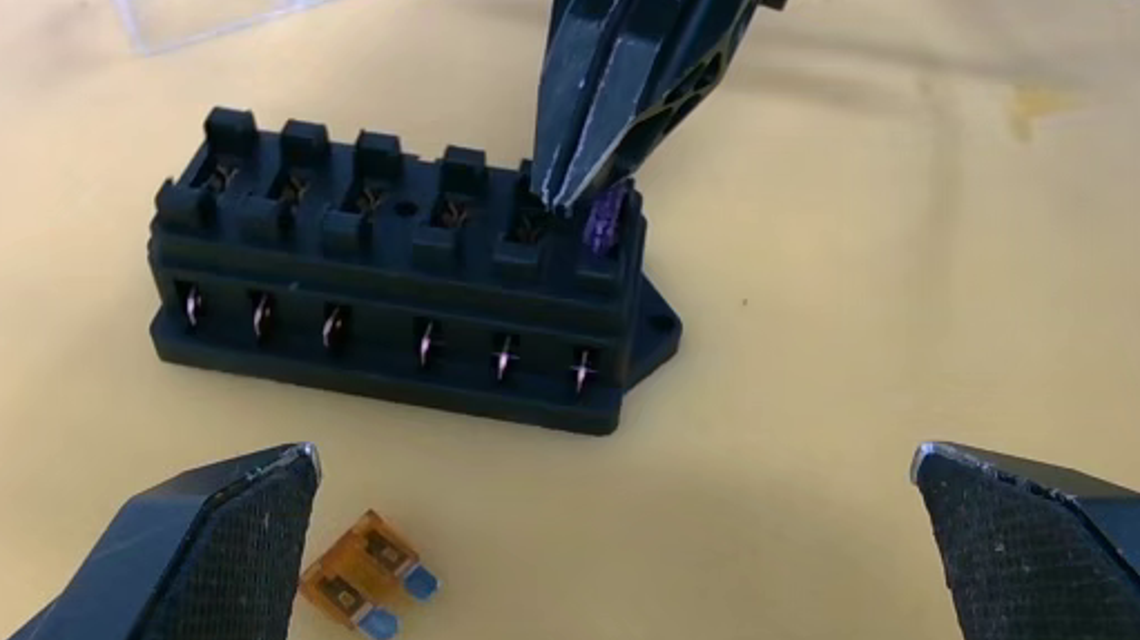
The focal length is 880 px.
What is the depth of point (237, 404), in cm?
17.6
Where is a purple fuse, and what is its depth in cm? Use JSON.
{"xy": [599, 237], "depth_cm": 16.2}
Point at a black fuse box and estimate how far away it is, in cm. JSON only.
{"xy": [371, 270], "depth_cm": 16.4}
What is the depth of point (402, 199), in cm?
17.5
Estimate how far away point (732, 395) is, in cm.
17.5
